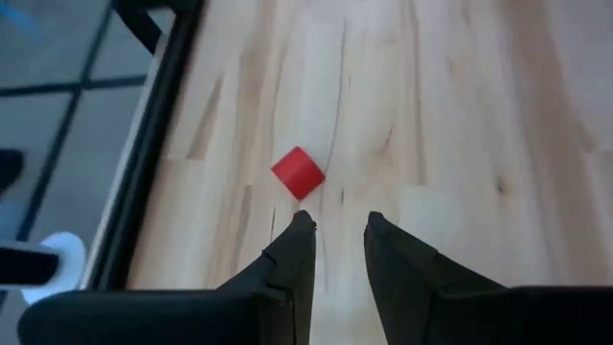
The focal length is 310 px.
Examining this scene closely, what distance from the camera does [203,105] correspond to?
29.9 centimetres

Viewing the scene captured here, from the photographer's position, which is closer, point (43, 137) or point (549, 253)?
point (549, 253)

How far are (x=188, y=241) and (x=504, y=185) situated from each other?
0.802 ft

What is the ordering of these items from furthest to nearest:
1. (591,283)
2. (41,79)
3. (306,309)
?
(41,79), (591,283), (306,309)

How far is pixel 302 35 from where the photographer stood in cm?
30.4

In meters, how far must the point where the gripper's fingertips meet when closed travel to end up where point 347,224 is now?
0.124

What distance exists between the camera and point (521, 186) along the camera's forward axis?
21.5 cm

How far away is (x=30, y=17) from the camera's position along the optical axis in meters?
1.977

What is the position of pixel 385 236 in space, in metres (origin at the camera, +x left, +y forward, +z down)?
(-0.021, 0.085, 0.017)

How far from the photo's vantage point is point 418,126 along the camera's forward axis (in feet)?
0.808

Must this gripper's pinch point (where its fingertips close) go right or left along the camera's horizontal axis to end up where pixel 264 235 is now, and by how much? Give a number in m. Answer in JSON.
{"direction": "left", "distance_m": 0.045}

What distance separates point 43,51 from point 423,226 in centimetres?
243.4

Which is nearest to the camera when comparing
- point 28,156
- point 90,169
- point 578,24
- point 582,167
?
point 582,167

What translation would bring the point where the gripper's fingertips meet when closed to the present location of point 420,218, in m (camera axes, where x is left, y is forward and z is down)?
(-0.070, 0.112, 0.011)

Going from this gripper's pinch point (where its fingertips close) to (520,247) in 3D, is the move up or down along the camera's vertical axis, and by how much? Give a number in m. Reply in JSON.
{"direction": "down", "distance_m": 0.028}

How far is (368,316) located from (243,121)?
0.626 feet

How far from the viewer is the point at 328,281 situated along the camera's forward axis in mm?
221

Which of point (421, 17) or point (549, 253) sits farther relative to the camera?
point (421, 17)

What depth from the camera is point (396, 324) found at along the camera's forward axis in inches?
3.01

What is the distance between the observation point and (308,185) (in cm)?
24.2

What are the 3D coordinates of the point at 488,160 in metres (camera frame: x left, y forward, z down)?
(-0.131, 0.226, -0.011)

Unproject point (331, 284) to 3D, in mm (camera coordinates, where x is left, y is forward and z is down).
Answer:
(-16, 219, 77)

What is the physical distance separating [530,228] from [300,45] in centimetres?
24.4

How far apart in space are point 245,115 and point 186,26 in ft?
0.468

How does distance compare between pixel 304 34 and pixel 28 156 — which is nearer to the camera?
pixel 304 34

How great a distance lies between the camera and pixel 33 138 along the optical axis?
156.5 cm

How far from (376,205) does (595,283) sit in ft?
0.455
